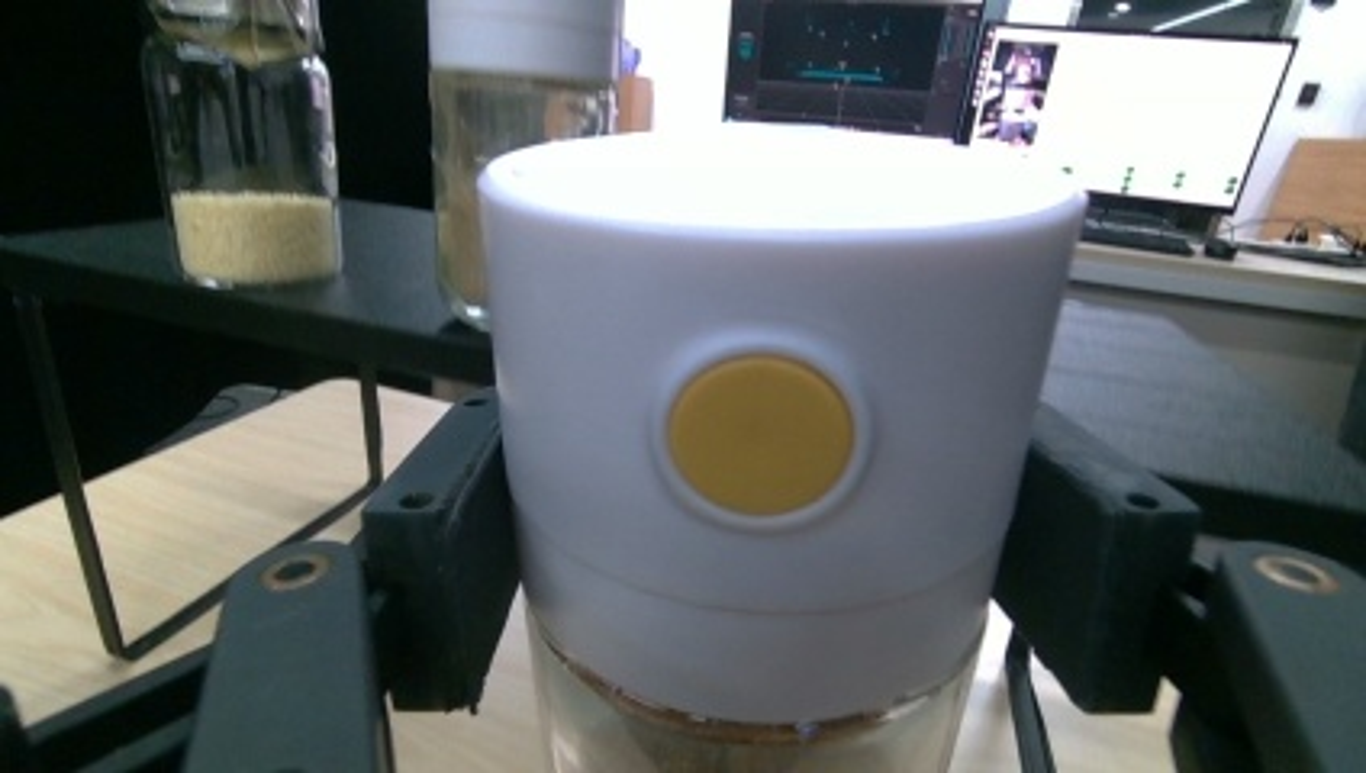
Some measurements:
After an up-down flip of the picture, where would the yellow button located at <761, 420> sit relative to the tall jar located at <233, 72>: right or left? Right
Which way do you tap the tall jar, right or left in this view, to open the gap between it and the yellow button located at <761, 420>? Left
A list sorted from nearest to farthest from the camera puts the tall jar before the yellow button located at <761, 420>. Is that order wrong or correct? Wrong
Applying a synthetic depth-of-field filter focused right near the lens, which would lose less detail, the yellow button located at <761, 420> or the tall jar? The yellow button
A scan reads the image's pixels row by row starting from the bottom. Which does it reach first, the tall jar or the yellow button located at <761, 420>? The yellow button
